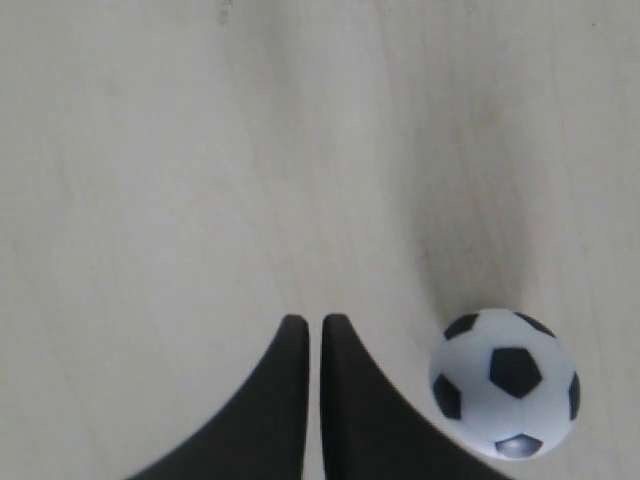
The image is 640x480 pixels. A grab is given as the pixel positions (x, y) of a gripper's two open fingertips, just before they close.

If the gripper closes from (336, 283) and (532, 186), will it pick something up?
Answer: No

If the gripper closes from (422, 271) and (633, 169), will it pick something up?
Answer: No

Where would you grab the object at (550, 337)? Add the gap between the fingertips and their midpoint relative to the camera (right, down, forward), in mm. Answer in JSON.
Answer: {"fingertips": [[392, 391], [591, 312]], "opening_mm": 56, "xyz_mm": [45, 36, 132]}

